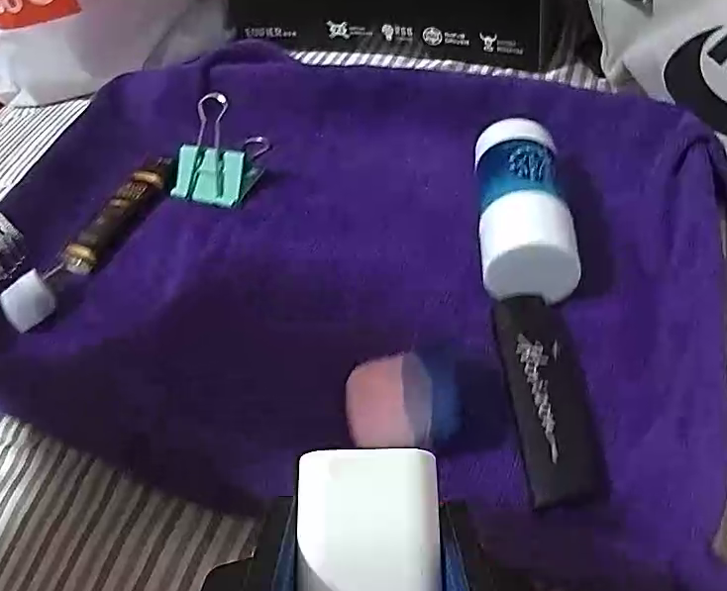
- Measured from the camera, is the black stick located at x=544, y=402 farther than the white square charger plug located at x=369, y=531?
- yes
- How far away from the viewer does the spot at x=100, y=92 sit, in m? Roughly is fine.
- 0.34 metres
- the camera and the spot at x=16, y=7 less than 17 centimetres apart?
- no
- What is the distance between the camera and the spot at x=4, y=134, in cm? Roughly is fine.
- 42 centimetres
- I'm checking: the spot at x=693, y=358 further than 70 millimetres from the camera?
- yes
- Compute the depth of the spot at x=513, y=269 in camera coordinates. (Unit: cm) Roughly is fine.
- 21 centimetres
